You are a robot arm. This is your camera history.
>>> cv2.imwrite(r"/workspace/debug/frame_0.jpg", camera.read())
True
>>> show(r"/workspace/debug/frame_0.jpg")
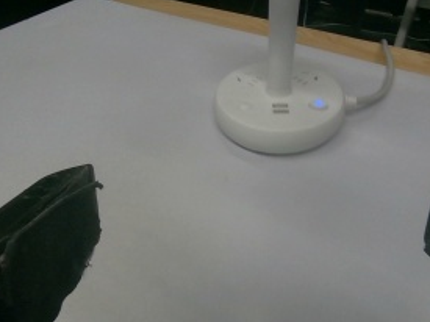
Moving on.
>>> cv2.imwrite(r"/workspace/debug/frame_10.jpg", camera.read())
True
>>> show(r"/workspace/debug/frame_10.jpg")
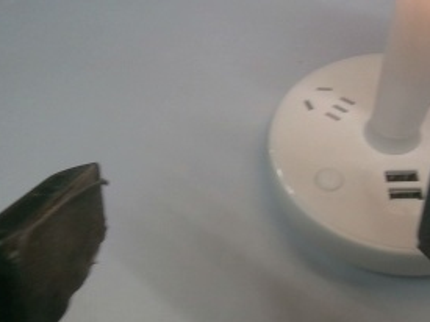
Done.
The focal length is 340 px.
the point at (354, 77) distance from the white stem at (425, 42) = 7.5 centimeters
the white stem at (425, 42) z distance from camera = 10.6 centimeters
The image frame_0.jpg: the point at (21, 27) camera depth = 53.4 centimeters
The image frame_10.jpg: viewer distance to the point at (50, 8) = 36.0 centimeters
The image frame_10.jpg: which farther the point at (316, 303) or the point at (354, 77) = the point at (354, 77)
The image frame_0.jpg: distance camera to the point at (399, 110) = 32.6 centimeters
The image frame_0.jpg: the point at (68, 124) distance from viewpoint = 34.2 centimeters
